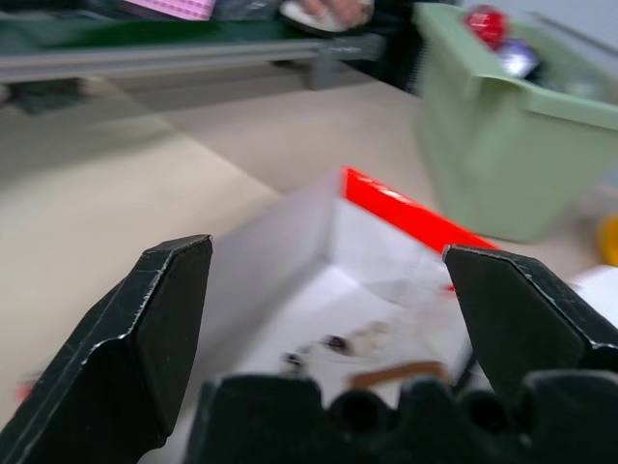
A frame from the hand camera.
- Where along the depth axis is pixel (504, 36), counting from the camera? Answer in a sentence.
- Measured from the camera, pixel (504, 36) is 16 in away.
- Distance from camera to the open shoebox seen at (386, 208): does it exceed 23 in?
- No
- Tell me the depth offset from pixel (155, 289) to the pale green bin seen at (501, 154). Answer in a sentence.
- Behind pixel (155, 289), at a greater camera distance, sits the pale green bin seen at (501, 154), by 10 in.
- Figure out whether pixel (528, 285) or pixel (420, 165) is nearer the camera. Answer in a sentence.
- Weighing pixel (420, 165) against pixel (528, 285) for camera distance, the nearer is pixel (528, 285).
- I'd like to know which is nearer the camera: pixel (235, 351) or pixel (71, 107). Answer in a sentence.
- Between pixel (235, 351) and pixel (71, 107), the lens is nearest to pixel (235, 351).
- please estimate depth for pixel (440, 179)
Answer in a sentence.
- From the lens, pixel (440, 179) is about 15 in away.
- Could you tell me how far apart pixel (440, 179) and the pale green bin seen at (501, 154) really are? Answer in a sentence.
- The distance from pixel (440, 179) to the pale green bin seen at (501, 154) is 3 in.
